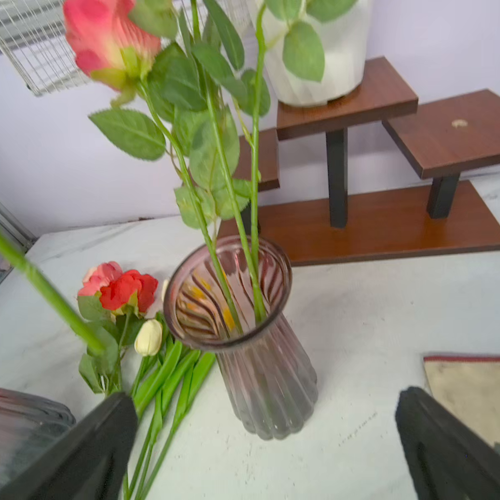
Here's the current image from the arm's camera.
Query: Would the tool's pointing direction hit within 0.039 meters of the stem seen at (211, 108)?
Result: No.
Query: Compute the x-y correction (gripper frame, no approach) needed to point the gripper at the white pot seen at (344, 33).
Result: 0.078 meters to the right and 0.138 meters up.
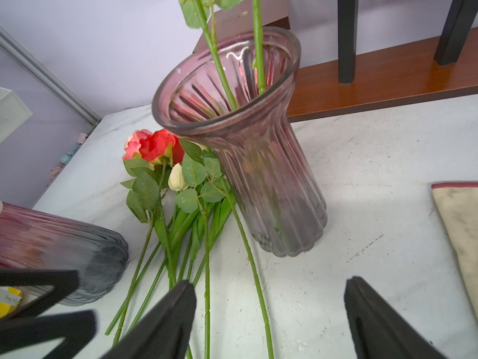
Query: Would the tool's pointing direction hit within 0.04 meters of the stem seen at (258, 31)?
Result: No.
